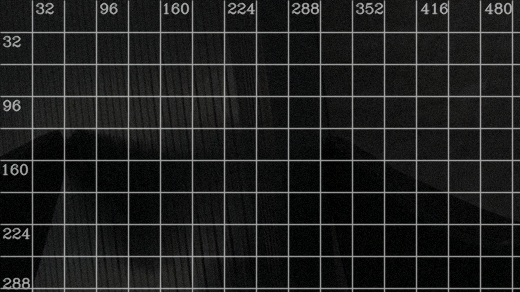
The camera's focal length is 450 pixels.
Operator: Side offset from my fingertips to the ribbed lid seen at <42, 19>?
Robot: Should be 52 mm left.
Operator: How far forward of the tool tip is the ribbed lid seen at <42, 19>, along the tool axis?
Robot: The ribbed lid seen at <42, 19>: 36 mm.
